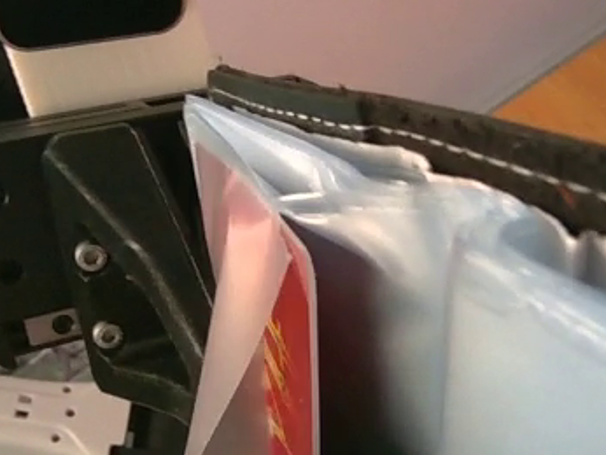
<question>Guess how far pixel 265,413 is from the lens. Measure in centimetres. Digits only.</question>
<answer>8.5</answer>
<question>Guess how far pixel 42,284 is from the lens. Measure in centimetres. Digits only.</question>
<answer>17.0</answer>
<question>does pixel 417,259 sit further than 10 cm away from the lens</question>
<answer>No</answer>
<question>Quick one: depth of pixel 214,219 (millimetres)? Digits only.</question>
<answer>106</answer>
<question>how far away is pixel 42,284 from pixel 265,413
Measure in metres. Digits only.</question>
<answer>0.105</answer>
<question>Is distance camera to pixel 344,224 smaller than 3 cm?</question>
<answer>No</answer>
